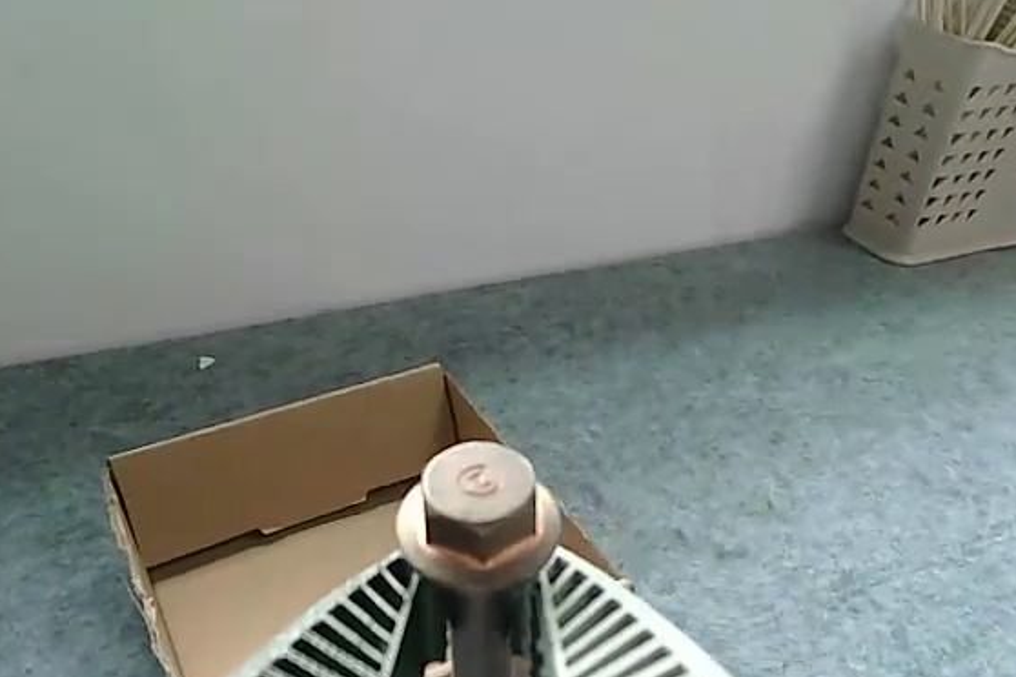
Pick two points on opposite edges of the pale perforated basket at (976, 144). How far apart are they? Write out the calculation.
Physical span ≈ 15.7 cm
Opposite edges: (939, 259), (999, 45)
Span in pixels = √((999 − 939)² + (259 − 45)²) = 222 px
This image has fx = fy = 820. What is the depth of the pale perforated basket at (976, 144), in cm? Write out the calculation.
Depth = focal length × physical span ÷ span in pixels = 820 × 15.7 ÷ 222 = 58.0 cm
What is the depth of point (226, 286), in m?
0.486
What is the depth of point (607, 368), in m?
0.490
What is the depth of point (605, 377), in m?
0.483
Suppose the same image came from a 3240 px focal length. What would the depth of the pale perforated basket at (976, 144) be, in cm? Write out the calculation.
Depth = focal length × physical span ÷ span in pixels = 3240 × 15.7 ÷ 222 = 229.1 cm
